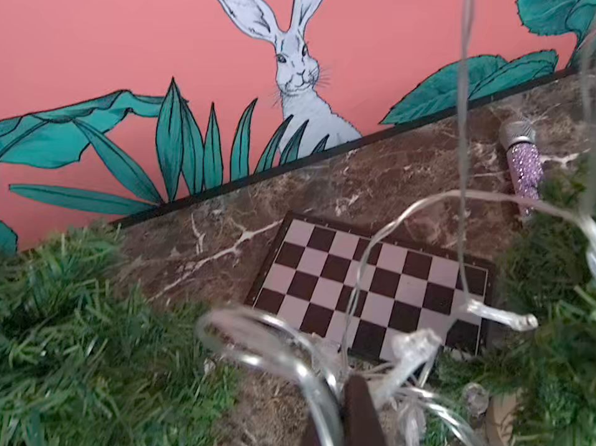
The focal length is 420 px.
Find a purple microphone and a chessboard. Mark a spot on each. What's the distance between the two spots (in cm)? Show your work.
Purple microphone: pixel (516, 137), depth ≈ 60.0 cm
Chessboard: pixel (412, 290), depth ≈ 49.1 cm
Difference across the image ≈ 24.2 cm
Depth difference = 60.0 - 49.1 = 10.9 cm
Distance = sqrt(difference across the image^2 + depth difference^2) = sqrt(24.2^2 + 10.9^2) = 26.5 cm
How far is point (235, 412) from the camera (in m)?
0.459
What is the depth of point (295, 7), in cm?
54.4
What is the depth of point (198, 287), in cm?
55.9
